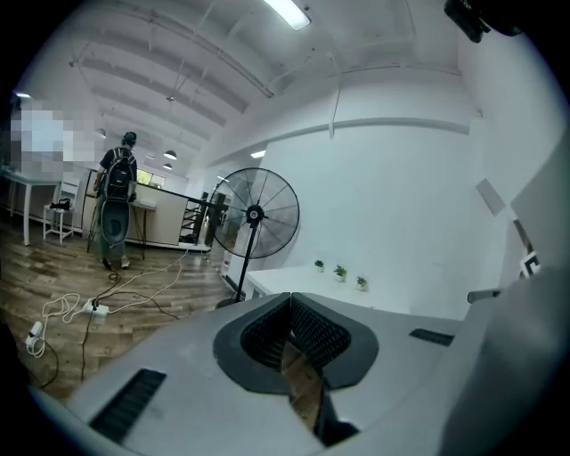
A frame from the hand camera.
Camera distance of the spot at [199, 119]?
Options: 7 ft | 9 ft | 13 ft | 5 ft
9 ft
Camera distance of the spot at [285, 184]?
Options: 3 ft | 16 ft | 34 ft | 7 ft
3 ft
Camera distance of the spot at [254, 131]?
7 ft
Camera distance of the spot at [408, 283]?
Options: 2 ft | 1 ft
2 ft
